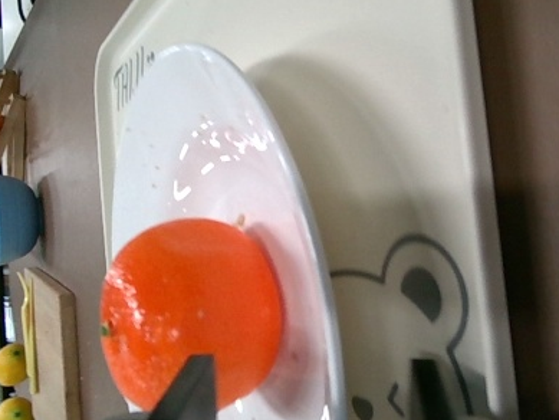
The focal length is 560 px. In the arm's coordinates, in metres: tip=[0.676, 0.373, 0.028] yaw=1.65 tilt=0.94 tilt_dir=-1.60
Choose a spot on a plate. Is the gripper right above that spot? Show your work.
Plate: pixel (206, 145)
Where the gripper would land: (375, 368)
Offset right in the image: about -0.096 m
Offset up in the image: about 0.075 m
Image right, in the arm's axes = (cos(yaw), sin(yaw)) = (cos(1.65), sin(1.65)) = (-0.079, 0.997)
Image up, in the arm's axes = (-sin(yaw), cos(yaw)) = (-0.997, -0.079)
Move = offset right * image right + offset up * image up = -0.096 * (-0.079, 0.997) + 0.075 * (-0.997, -0.079) = (-0.067, -0.102) m
New position = tip + move = (0.676, 0.373) + (-0.067, -0.102) = (0.609, 0.271) m
Distance to move = sqrt((-0.067)^2 + (-0.102)^2) = 0.122 m
Lined up (within 0.02 m)? 0.122 >= 0.02, so no
